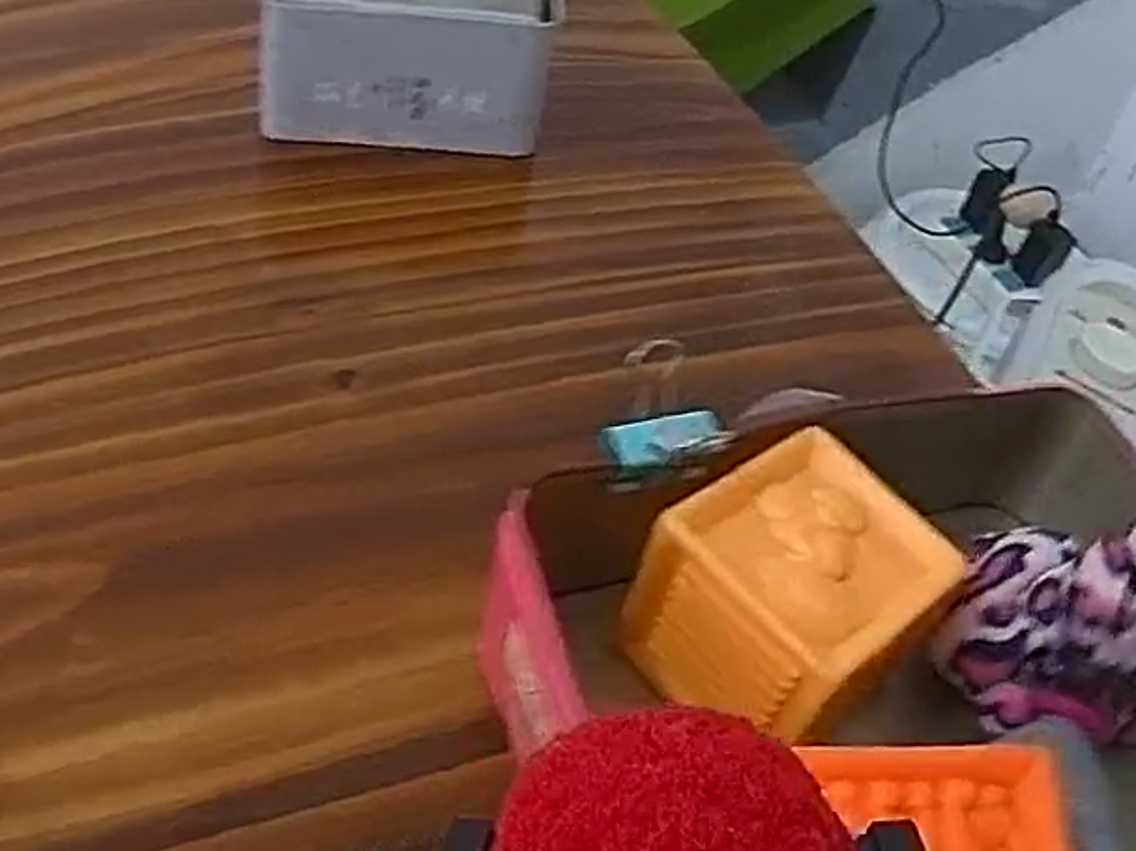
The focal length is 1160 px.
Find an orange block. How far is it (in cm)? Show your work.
Position in the image: (794, 578)
Endpoints: (686, 498), (870, 682)
Size in the image = √((870 − 686)² + (682 − 498)²) = 260 px
Actual size ≈ 5.6 cm
Distance from the camera = focal length × actual size ÷ size in the image = 1160 × 5.6 ÷ 260 = 25.0 cm
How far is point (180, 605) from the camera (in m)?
0.27
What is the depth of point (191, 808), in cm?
24.2
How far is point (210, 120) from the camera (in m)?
0.40
